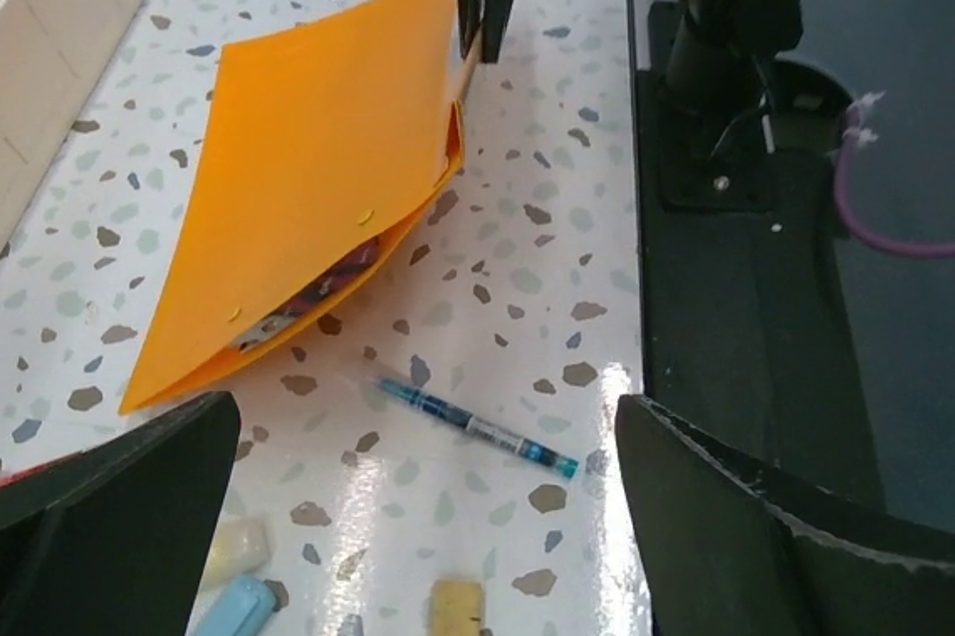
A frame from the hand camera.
Input: From the gripper, is the folder @ column 334, row 145 toward the left or right edge of the image?
Output: left
Input: In screen terms, is the blue pen @ column 412, row 396 up or down from the folder @ column 334, row 145?
Output: down
Input: If the gripper were moved to the right, would it end up farther from the blue pen @ column 412, row 396?
Output: yes
Input: If the robot picked up the small tan block @ column 457, row 599 and carried it over to the folder @ column 334, row 145, would it move up or down in the image?
Output: up
Input: Is 240 mm of forward travel too little to carry the fingertips to the point where they line up with the blue pen @ column 412, row 396?
Output: no
